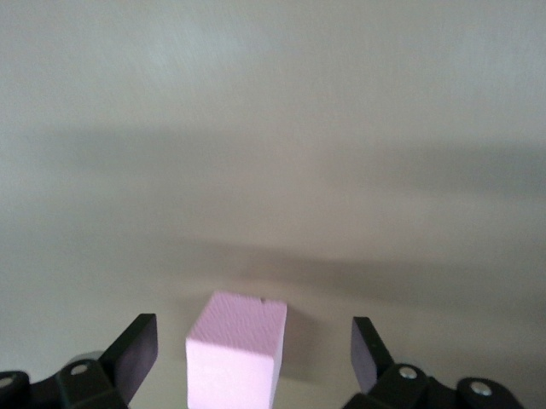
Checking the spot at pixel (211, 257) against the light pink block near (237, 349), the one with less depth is the light pink block near (237, 349).
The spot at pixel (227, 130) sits 0.228 m from the camera.
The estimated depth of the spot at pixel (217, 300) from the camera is 0.262 m.
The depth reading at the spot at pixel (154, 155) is 0.243 m.
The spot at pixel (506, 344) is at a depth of 0.242 m.
